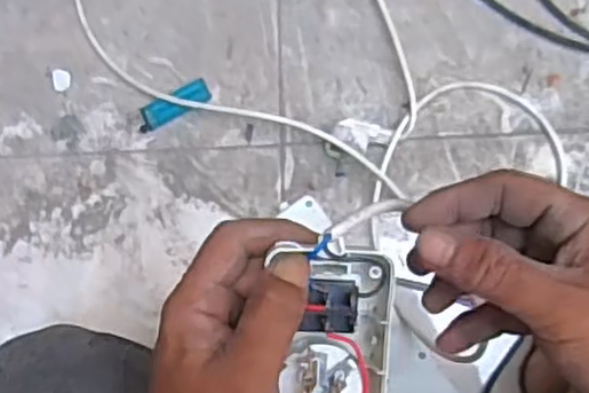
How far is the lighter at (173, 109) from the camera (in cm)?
75.0
